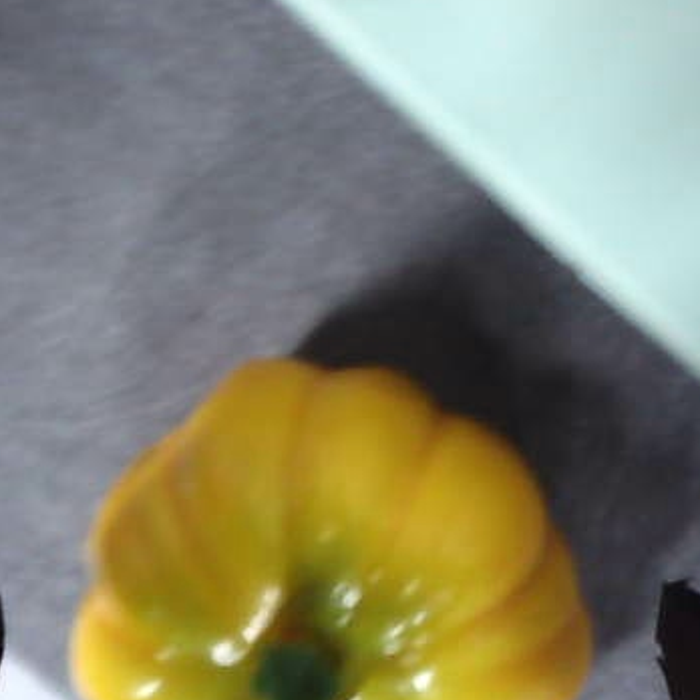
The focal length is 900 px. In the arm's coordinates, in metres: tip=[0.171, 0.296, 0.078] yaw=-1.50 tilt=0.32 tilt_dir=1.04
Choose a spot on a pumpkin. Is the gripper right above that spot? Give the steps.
Pumpkin: pixel (334, 614)
Spot straight below the gripper: (340, 611)
Gap right in the picture ≈ 0.000 m
Gap up in the picture ≈ 0.000 m
Picture right, in the arm's axes = (cos(yaw), sin(yaw)) = (cos(-1.50), sin(-1.50)) = (0.071, -0.997)
Picture up, in the arm's axes = (-sin(yaw), cos(yaw)) = (0.997, 0.071)
Move = gap right × picture right + gap up × picture up = 0.000 × (0.071, -0.997) + 0.000 × (0.997, 0.071) = (0.000, 0.000) m
New position = tip + move = (0.171, 0.296) + (0.000, 0.000) = (0.171, 0.296) m
Distance to move = √(0.000² + 0.000²) = 0.000 m
Lined up (within 0.02 m)? 0.000 < 0.02, so yes
